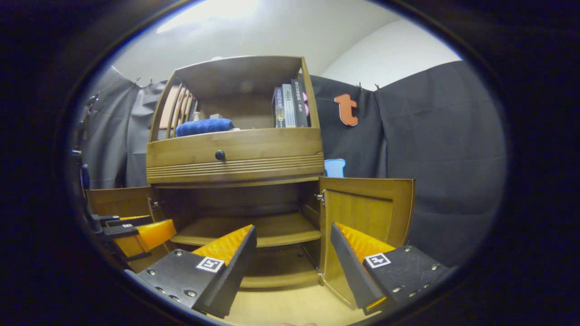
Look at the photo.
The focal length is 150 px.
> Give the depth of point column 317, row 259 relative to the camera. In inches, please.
19.6
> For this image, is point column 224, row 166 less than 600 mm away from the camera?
yes
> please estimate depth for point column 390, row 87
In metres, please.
0.876
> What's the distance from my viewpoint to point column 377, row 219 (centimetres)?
20.2
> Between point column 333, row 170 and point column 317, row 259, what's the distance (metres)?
0.585
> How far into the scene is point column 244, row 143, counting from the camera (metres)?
0.381
